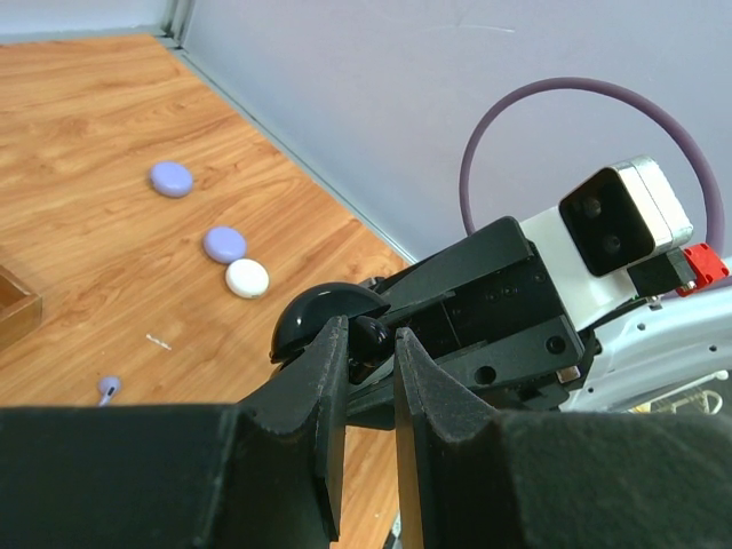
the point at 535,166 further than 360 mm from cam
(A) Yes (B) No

(A) Yes

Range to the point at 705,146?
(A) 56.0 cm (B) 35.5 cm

(A) 56.0 cm

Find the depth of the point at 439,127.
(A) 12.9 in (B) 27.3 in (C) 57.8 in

(B) 27.3 in

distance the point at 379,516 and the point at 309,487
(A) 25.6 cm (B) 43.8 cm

(B) 43.8 cm

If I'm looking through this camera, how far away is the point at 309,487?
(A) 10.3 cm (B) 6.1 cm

(B) 6.1 cm

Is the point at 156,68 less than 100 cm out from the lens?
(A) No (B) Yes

(B) Yes

